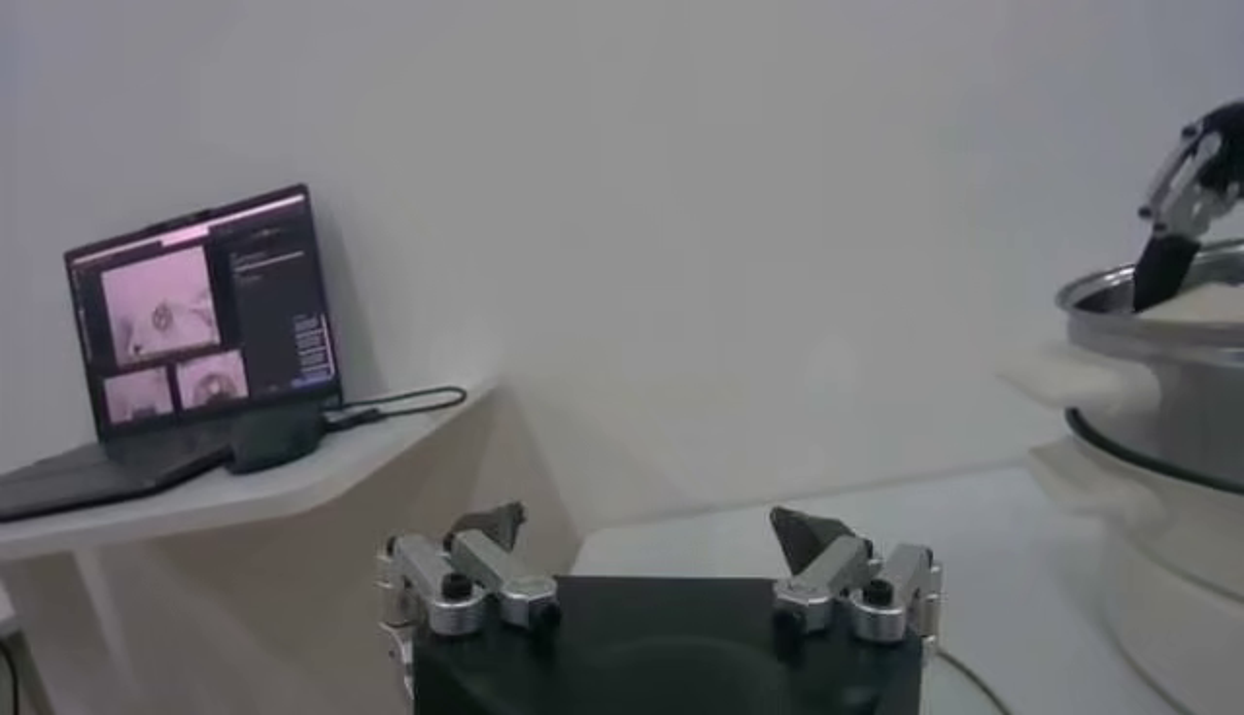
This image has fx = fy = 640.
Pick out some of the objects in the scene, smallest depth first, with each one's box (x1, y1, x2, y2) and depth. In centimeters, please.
1. white electric steamer pot: [1003, 241, 1244, 715], 29.6 cm
2. black cable: [325, 387, 468, 433], 59.7 cm
3. black laptop: [0, 187, 340, 521], 76.6 cm

